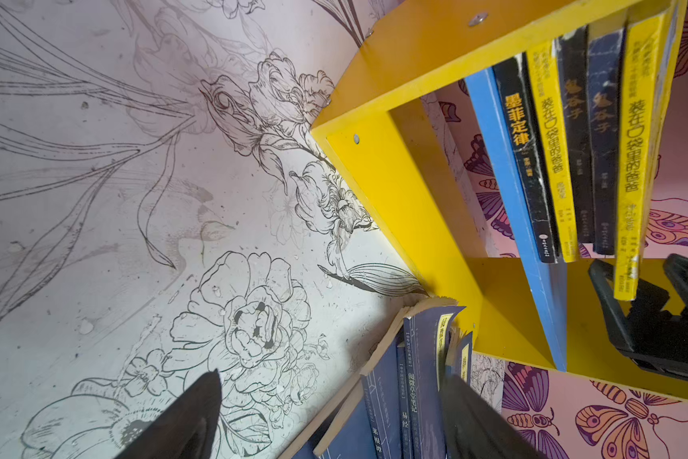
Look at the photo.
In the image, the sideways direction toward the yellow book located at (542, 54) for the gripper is right.
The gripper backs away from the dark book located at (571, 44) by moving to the left.
